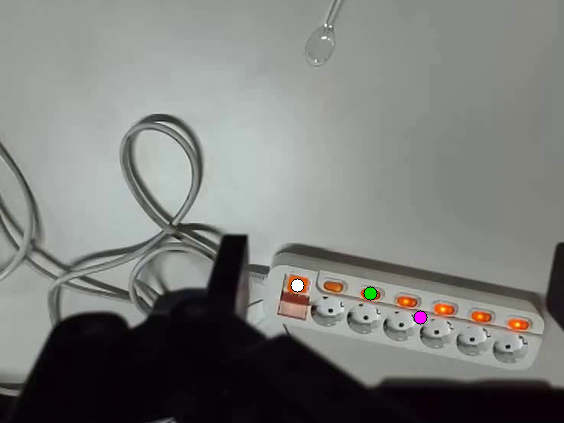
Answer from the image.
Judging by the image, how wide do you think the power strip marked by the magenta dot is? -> 0.092 m
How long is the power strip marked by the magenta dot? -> 0.319 m
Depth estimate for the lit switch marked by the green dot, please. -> 0.631 m
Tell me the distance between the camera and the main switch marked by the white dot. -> 0.634 m
